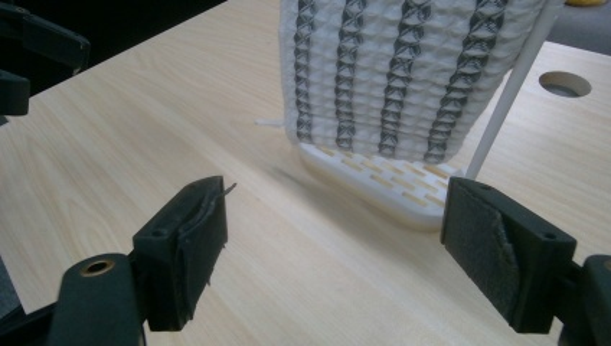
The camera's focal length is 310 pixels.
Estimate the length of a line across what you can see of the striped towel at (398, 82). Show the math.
True size: about 14.1 cm
Opposite edges: (283, 82), (500, 82)
Size in the image = 500 - 283 = 217 px
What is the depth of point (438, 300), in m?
0.218
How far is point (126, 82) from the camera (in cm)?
43.8
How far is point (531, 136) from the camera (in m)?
0.305
